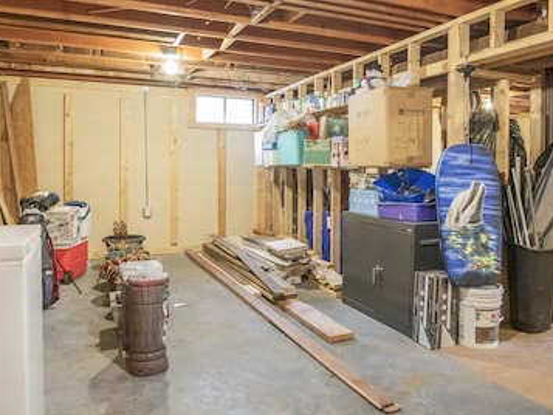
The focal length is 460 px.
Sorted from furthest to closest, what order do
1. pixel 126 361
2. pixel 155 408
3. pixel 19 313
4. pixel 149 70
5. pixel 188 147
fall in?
pixel 188 147
pixel 149 70
pixel 126 361
pixel 155 408
pixel 19 313

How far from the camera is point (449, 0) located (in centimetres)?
317

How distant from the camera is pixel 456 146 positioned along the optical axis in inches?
122

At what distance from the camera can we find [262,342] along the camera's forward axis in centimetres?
325

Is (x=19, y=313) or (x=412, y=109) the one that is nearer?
(x=19, y=313)

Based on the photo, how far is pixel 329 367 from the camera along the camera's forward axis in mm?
2797

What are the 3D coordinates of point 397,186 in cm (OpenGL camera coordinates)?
(98, 17, -362)

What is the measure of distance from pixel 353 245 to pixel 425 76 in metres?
1.53

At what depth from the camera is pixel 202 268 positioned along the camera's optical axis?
5544mm

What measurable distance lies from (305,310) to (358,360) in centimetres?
90

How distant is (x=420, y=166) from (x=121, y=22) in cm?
261

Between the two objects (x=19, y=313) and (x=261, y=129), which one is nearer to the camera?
(x=19, y=313)

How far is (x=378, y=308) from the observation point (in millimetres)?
3664

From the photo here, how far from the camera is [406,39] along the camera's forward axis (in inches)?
153

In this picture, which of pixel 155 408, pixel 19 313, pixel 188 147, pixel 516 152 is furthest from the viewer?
pixel 188 147

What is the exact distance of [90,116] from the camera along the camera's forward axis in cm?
611

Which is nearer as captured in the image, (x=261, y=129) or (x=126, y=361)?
(x=126, y=361)

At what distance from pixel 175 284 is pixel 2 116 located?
3.13 metres

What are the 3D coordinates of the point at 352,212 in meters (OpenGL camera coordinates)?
(0.67, -0.04, -3.94)

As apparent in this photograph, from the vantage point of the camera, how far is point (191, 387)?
104 inches

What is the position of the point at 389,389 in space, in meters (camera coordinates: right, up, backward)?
(0.63, -1.01, -2.57)

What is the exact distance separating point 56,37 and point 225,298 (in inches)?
112

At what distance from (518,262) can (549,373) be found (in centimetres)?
88
